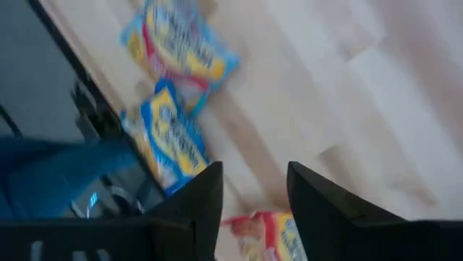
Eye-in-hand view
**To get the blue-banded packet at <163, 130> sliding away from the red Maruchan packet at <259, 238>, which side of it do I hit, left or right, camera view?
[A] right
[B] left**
A

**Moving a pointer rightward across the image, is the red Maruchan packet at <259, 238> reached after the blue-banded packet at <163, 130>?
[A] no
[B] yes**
B

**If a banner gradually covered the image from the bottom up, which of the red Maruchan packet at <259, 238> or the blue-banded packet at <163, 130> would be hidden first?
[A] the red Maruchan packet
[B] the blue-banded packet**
A

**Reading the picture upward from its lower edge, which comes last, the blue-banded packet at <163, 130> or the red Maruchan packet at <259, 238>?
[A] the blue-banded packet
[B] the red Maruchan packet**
A

